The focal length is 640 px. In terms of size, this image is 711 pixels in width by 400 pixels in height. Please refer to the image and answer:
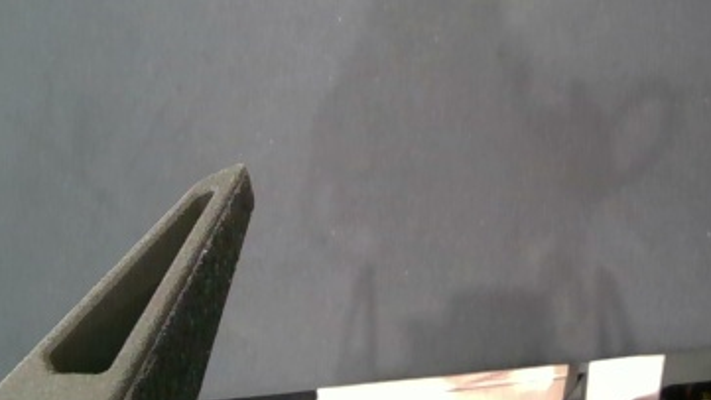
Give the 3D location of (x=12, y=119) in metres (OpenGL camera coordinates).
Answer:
(-0.159, 0.038, -0.323)

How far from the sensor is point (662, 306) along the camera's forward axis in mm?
258

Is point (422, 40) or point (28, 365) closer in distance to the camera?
point (28, 365)

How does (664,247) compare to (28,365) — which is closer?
(28,365)

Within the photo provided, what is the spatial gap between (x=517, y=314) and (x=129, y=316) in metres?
0.206

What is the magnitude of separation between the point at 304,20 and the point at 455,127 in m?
0.086

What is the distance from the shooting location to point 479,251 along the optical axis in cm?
27.6

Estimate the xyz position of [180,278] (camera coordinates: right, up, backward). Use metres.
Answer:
(-0.024, -0.011, -0.094)

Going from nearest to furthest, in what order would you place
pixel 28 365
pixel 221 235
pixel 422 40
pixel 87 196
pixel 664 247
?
pixel 28 365, pixel 221 235, pixel 664 247, pixel 422 40, pixel 87 196

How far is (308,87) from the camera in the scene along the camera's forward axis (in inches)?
11.72

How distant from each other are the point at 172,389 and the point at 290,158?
211mm

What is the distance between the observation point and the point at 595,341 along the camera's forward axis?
262 millimetres

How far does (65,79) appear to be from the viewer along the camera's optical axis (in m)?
0.320

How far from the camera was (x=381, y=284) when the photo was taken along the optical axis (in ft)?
0.927

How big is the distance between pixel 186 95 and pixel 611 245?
0.204 m

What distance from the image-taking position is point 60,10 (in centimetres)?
32.4

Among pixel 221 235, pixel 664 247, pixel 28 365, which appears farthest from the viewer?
pixel 664 247

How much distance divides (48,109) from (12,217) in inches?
2.08

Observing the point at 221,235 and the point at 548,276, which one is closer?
the point at 221,235

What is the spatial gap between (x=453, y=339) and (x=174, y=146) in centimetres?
15.5

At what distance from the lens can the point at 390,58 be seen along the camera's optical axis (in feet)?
0.957

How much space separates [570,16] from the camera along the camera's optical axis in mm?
277

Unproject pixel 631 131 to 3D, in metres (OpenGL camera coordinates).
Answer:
(0.121, 0.030, -0.267)
